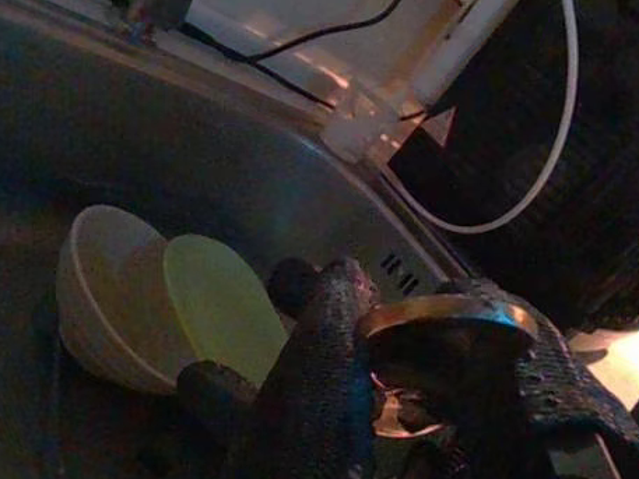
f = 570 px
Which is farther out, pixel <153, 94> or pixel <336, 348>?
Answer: pixel <153, 94>
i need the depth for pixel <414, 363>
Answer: 81mm
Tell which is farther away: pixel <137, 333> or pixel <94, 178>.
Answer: pixel <94, 178>
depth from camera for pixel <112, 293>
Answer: 415mm
